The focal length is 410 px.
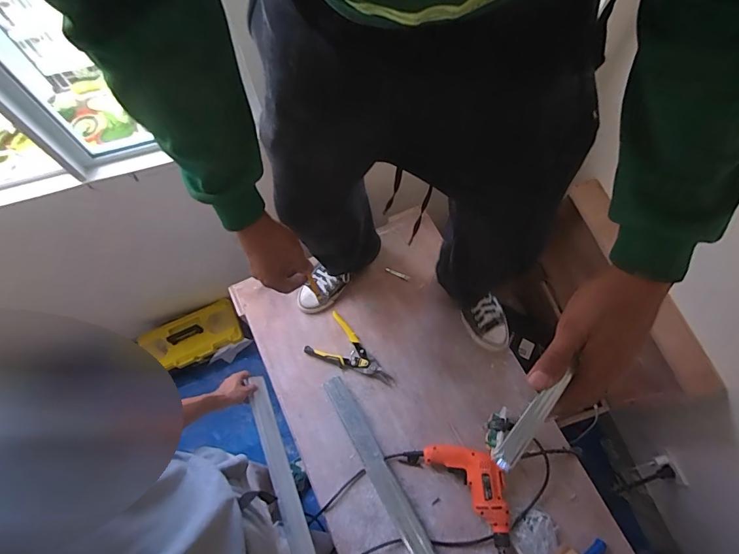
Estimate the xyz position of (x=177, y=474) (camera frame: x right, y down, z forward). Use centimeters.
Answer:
(-33.0, 34.0, 69.8)

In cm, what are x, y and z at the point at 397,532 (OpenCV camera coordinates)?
(6.2, 57.1, 90.9)

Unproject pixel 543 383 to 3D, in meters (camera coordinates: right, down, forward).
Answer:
(0.164, 0.100, 0.381)

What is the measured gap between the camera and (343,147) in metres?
0.615

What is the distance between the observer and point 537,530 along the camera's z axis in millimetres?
888

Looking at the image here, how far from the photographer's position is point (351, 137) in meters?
0.597

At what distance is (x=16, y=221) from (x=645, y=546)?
2178mm

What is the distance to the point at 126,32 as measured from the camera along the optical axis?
30.0 cm

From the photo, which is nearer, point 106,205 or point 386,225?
point 106,205

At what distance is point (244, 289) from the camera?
1178 mm

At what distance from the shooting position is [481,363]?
3.467 ft

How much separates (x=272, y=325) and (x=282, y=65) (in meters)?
0.746

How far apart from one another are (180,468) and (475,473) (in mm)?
617

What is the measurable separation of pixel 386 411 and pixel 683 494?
99.3cm

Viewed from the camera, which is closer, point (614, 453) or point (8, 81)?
point (8, 81)

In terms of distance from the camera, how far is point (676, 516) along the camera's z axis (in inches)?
50.60

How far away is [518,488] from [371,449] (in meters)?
0.345

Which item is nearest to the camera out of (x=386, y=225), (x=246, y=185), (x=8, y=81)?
(x=246, y=185)

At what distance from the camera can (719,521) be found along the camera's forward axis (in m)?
1.141

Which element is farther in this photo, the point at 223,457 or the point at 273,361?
the point at 273,361

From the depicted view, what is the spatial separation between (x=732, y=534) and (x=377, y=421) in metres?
1.042

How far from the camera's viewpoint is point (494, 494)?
889mm

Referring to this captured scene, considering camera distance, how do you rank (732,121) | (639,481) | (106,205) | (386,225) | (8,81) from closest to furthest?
(732,121) < (8,81) < (106,205) < (386,225) < (639,481)
